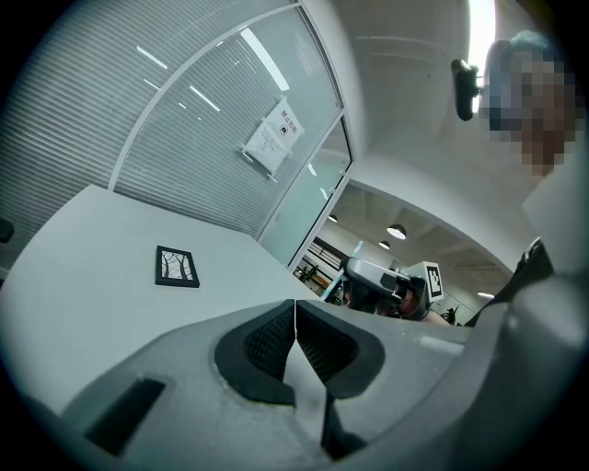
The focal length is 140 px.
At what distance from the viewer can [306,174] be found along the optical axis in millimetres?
1428

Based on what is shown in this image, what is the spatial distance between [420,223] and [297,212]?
4.977 meters

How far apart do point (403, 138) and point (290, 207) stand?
2449mm

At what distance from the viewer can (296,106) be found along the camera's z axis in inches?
31.70

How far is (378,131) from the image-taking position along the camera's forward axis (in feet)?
6.530

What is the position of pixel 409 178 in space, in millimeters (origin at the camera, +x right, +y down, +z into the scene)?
(1729, -855, 1687)

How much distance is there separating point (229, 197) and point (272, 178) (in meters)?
0.371

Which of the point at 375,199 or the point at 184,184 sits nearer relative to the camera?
the point at 184,184

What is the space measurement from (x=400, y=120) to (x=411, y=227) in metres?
4.294

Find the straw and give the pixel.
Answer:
(330, 289)

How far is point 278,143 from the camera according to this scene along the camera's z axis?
0.881 m

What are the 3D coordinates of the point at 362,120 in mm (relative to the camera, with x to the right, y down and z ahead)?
(909, -1557, 1472)

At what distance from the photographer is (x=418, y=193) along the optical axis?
159.0 cm

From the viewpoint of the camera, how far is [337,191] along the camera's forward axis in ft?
6.578

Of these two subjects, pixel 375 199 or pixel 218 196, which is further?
pixel 375 199

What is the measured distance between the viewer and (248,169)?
2.800 ft

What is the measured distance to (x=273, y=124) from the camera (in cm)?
77.0

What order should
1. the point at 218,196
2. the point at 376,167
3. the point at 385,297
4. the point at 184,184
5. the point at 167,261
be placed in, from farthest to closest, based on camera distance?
the point at 376,167, the point at 218,196, the point at 184,184, the point at 167,261, the point at 385,297
